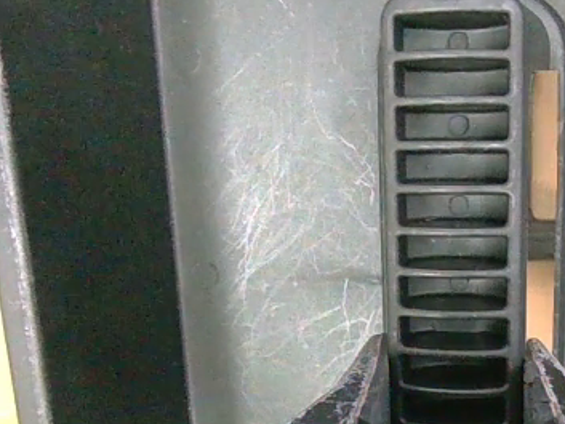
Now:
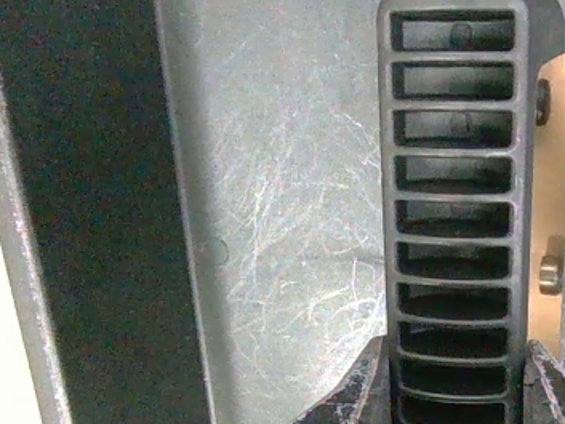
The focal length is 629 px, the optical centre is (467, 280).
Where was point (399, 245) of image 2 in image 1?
moved
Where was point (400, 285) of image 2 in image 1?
moved
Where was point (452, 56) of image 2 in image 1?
moved
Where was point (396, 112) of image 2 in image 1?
moved
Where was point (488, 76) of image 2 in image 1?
moved
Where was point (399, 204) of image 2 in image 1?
moved
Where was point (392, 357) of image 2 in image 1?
on the gripper
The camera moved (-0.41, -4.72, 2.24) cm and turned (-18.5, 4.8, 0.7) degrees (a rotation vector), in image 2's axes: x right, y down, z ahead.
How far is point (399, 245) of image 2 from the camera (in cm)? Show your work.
Same point in image 1: it moved, so can't triangulate
Depth ≈ 11.7 cm
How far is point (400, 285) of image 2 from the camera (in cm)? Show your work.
Same point in image 1: it moved, so can't triangulate
Depth ≈ 12.0 cm
